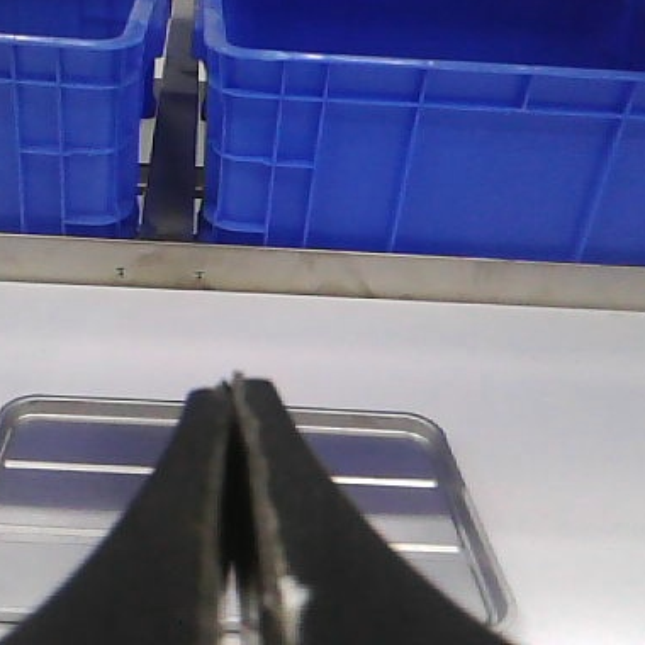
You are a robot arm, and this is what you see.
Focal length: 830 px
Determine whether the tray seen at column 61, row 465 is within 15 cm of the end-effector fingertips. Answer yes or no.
no
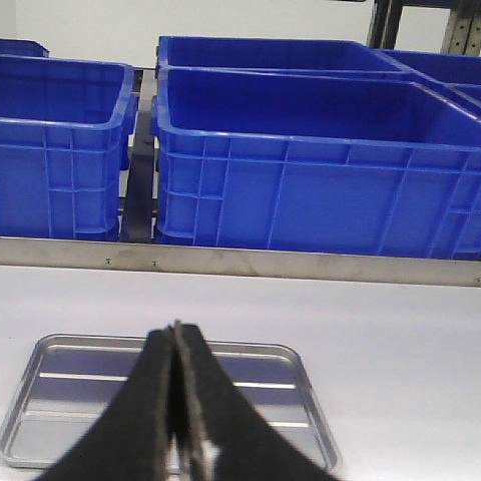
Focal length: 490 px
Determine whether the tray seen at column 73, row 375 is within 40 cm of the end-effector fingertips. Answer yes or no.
yes
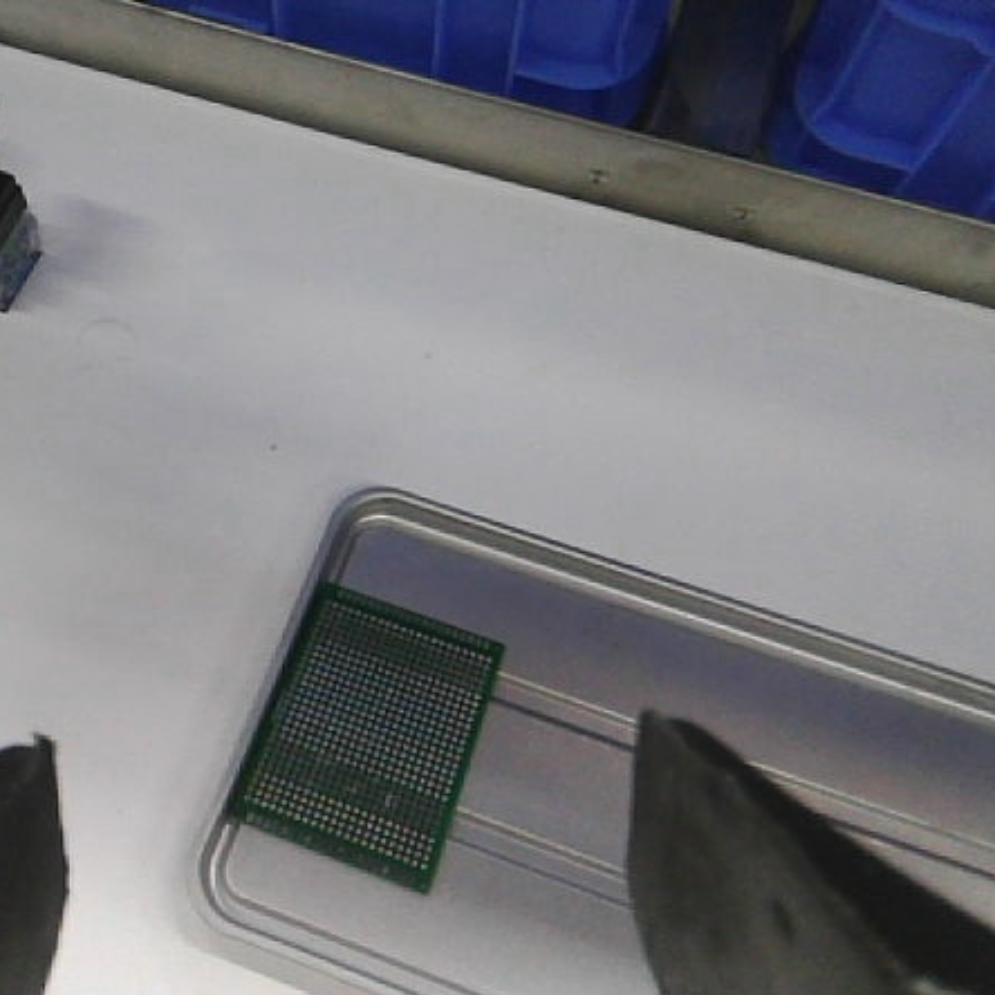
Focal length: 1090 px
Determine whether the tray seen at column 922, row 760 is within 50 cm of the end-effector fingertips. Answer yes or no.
yes
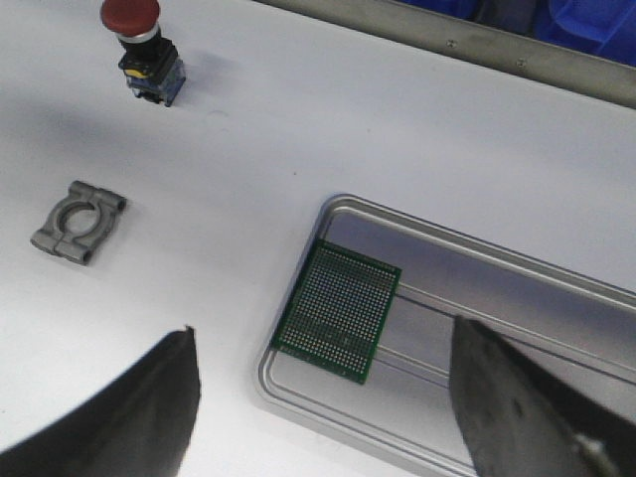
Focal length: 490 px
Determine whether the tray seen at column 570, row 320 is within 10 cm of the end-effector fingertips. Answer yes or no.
no
